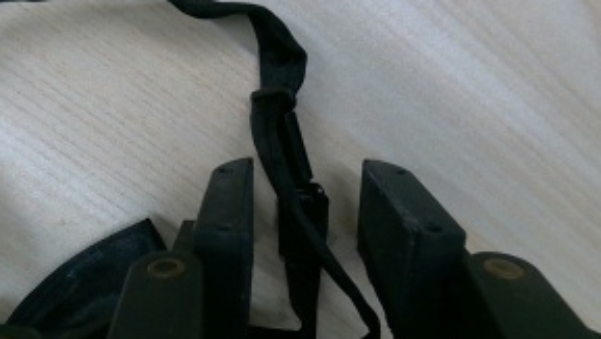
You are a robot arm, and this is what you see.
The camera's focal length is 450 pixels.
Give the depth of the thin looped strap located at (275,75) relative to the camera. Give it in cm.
Approx. 11.1 cm
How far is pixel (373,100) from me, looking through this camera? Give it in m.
Approx. 0.117 m
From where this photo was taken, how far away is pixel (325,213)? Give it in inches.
Approx. 4.2 in
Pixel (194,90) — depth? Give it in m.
Approx. 0.110 m
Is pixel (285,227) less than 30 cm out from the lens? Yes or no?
Yes
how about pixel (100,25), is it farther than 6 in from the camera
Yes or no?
No
